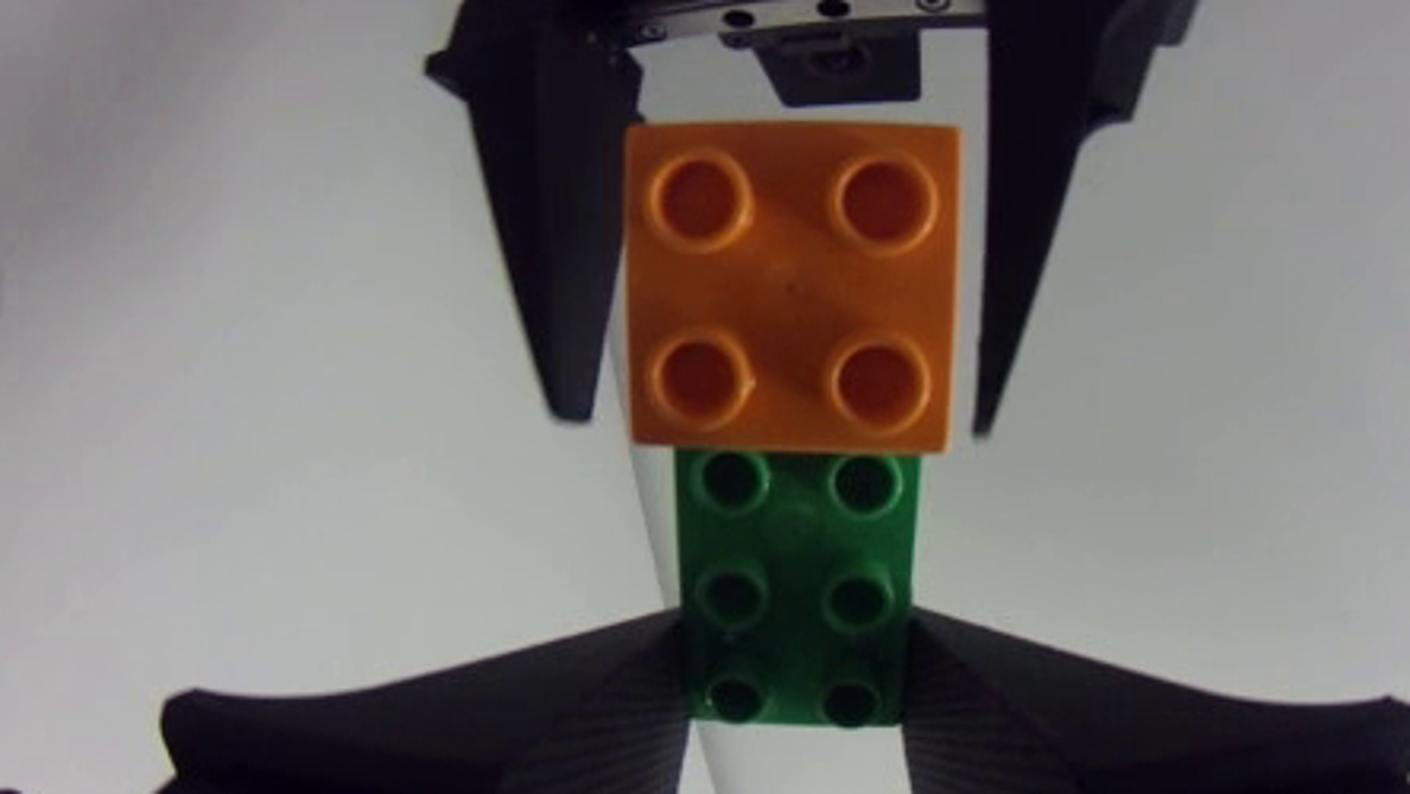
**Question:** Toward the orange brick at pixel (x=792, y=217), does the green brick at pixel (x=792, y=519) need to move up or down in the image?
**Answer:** Up.

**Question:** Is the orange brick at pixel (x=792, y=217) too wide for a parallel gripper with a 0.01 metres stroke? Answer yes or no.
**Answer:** Yes.

